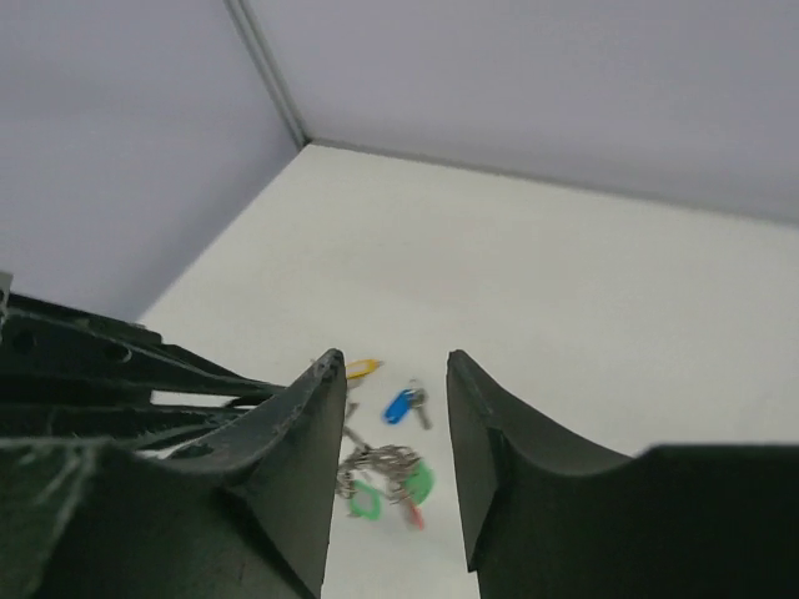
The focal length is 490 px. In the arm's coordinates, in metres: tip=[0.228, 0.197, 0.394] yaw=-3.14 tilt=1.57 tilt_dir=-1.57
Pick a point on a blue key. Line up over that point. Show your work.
Blue key: pixel (400, 404)
Going straight down, the gripper lands at: (497, 582)
Gap right in the picture ≈ -0.091 m
Gap up in the picture ≈ 0.186 m
Picture right, in the arm's axes = (cos(yaw), sin(yaw)) = (cos(-3.14), sin(-3.14)) = (-1.000, -0.002)
Picture up, in the arm's axes = (-sin(yaw), cos(yaw)) = (0.002, -1.000)
Move = gap right · picture right + gap up · picture up = -0.091 · (-1.000, -0.002) + 0.186 · (0.002, -1.000) = (0.091, -0.186) m
New position = tip + move = (0.228, 0.197) + (0.091, -0.186) = (0.319, 0.011) m
Distance to move = √(0.091² + (-0.186)²) = 0.207 m
Lined up already (within 0.02 m)? 0.207 ≥ 0.02, so no
